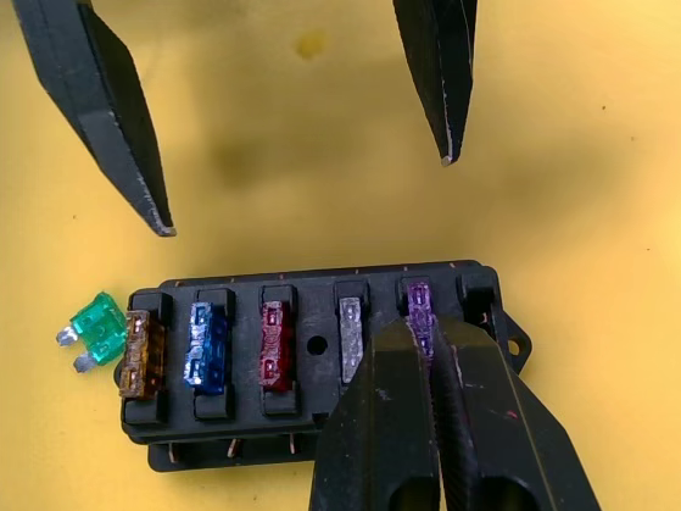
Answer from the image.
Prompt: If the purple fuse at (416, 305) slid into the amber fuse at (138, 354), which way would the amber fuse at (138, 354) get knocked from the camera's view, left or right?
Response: left

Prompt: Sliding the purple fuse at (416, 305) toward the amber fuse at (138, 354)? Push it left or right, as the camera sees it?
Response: left

